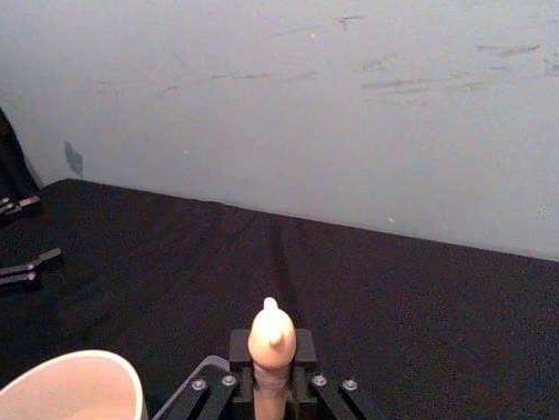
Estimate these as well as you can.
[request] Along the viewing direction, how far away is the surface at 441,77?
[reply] about 35.7 centimeters
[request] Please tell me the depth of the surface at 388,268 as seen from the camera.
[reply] about 42.0 centimeters
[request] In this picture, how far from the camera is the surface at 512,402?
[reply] about 29.0 centimeters
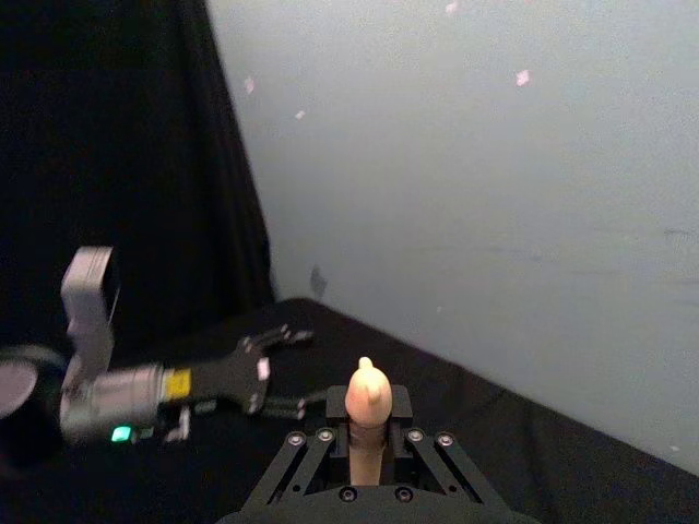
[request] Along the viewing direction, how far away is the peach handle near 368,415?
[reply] about 13.8 centimeters
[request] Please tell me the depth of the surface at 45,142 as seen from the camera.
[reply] about 77.0 centimeters
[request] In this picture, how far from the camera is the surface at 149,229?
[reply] about 89.3 centimeters
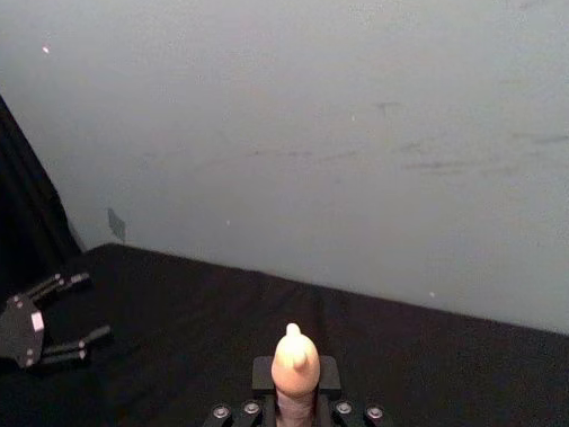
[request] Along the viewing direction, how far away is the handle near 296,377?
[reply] about 13.7 centimeters
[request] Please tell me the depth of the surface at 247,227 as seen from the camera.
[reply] about 60.6 centimeters
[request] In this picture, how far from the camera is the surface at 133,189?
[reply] about 74.2 centimeters
